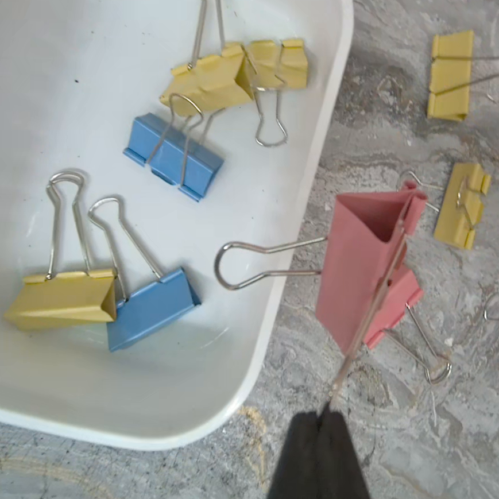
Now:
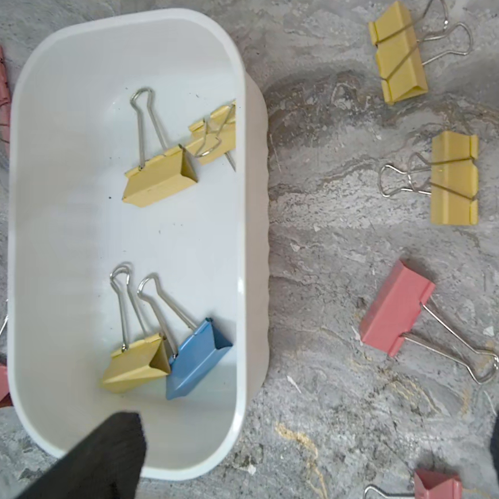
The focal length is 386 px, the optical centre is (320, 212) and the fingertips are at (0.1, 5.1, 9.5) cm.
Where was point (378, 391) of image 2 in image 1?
[343, 378]
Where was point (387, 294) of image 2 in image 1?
[381, 291]
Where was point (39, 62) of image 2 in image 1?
out of view
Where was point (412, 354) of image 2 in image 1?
[383, 349]
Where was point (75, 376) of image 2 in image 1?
out of view
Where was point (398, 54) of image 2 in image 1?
[458, 77]
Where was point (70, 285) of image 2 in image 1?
out of view
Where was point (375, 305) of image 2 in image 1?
[369, 298]
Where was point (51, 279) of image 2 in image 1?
out of view
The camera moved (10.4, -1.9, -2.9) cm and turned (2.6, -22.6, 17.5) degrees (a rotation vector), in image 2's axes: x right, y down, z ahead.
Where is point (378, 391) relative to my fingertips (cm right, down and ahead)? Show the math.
Same point in image 1: (343, 378)
Lens distortion: small
Corrected for the turn = (343, 378) rotated by (-2.6, 22.6, -17.5) degrees = (572, 382)
Disparity in x = 572 - 378 = 194 px
Pixels from centre = 572 - 320 = 252 px
Depth = (focal length * move right - pixels from centre * move ahead) / disparity = (386 * 10.4 - 252 * (-2.9)) / 194 = (4014.4 - (-730.8)) / 194 = 4745.2 / 194 = 24.5 cm
Right of the camera ~ 3.7 cm
Down from the camera ~ 10.6 cm
From the fingertips = (right, down, depth) - fingertips = (3.7, 10.6, 24.5) - (0.1, 5.1, 9.5) = (3.6, 5.5, 15.0) cm
Between the fingers? no
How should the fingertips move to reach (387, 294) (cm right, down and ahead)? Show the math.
Same point in image 1: (381, 291)
Lens distortion: small
Corrected for the turn = (381, 291) rotated by (-2.6, 22.6, -17.5) degrees = (586, 272)
Disparity in x = 586 - 387 = 199 px
Pixels from centre = 586 - 320 = 266 px
Depth = (focal length * move right - pixels from centre * move ahead) / disparity = (386 * 10.4 - 266 * (-2.9)) / 199 = (4014.4 - (-771.4)) / 199 = 4785.8 / 199 = 24.0 cm
Right of the camera ~ 4.2 cm
Down from the camera ~ 4.8 cm
From the fingertips = (right, down, depth) - fingertips = (4.2, 4.8, 24.0) - (0.1, 5.1, 9.5) = (4.1, -0.3, 14.5) cm
Between the fingers? no
